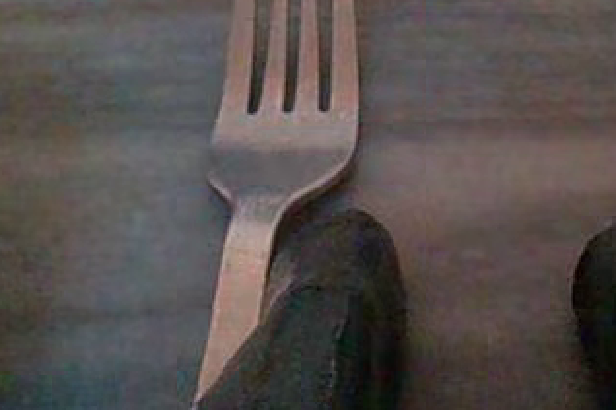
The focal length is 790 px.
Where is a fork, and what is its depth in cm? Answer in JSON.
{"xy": [280, 146], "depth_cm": 12.1}
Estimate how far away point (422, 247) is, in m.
0.113
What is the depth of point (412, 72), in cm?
13.7
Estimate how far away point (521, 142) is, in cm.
12.7
